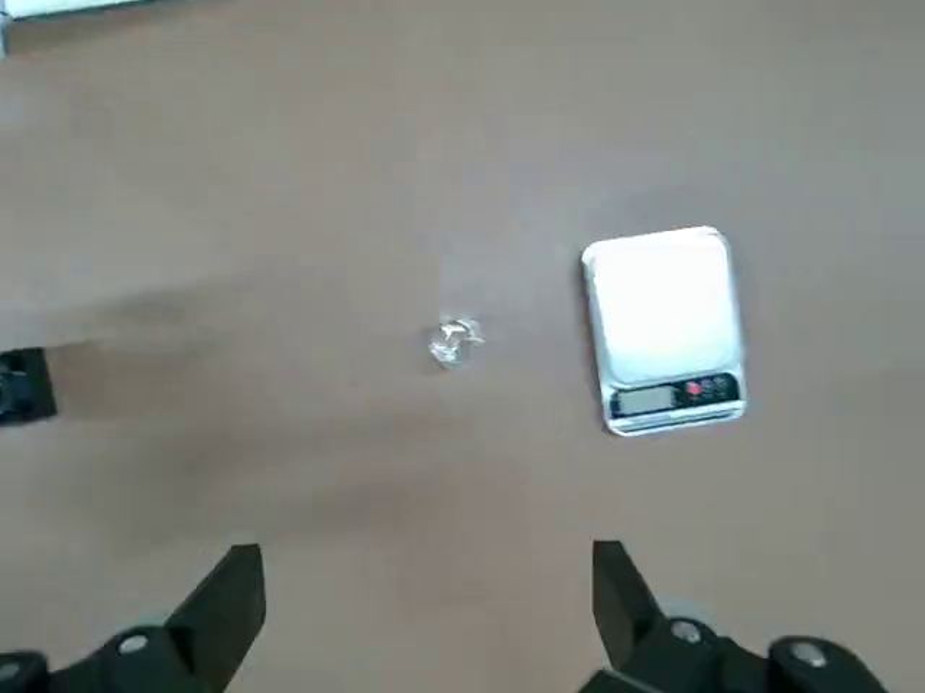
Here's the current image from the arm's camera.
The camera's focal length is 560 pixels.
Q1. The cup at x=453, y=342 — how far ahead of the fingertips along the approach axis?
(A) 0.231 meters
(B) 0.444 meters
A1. B

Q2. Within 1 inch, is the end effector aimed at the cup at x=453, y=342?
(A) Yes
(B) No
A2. A

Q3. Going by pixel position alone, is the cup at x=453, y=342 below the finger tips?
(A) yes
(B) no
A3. B

